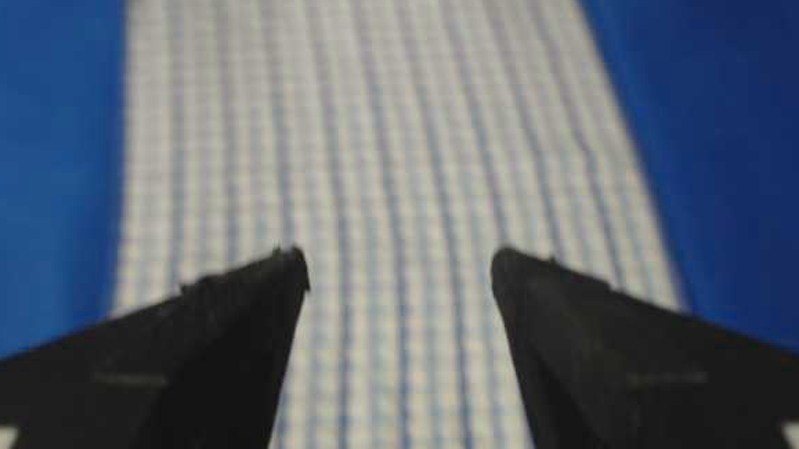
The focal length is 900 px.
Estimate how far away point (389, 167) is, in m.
0.47
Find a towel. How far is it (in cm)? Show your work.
Location: (378, 160)
Opposite edges: (120, 243), (656, 219)
Apparent size = sqrt((656 - 120)^2 + (243 - 219)^2) = 537 px
Physical size: about 26.9 cm
Depth = focal length * physical size / apparent size = 900 * 26.9 / 537 = 45.1 cm
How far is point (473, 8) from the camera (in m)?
0.54
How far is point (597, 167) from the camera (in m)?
0.48
